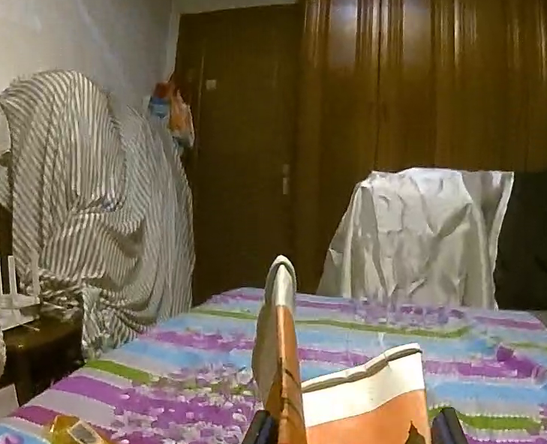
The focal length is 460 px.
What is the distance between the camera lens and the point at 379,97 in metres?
2.216

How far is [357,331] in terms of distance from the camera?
100.1 cm

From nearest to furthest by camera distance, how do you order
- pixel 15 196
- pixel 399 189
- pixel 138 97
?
1. pixel 15 196
2. pixel 399 189
3. pixel 138 97

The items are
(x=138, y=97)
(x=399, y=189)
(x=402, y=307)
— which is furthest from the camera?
(x=138, y=97)

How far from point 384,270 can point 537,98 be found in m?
1.291

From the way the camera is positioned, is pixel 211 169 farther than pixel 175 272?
Yes

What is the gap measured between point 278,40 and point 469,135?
139.4 centimetres

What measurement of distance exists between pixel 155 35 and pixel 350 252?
2099 millimetres

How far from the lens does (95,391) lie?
24.54 inches

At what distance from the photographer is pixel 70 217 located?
60.16 inches

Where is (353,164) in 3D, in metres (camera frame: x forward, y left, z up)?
(2.242, -0.384, 0.285)

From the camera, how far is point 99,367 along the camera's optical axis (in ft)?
2.359

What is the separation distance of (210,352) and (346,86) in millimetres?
1766

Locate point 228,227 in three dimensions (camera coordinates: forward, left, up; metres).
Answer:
(2.913, 0.282, -0.031)

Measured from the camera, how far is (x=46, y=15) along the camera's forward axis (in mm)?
1801

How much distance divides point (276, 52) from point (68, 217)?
1.838m

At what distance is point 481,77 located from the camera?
2.100 metres

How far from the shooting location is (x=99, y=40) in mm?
2254

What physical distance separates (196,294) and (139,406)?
2.375 meters

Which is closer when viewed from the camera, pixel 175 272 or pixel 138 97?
pixel 175 272

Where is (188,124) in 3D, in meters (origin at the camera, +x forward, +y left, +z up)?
(2.816, 0.533, 0.609)

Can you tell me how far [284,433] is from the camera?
0.099 meters

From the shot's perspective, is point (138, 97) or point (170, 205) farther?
point (138, 97)
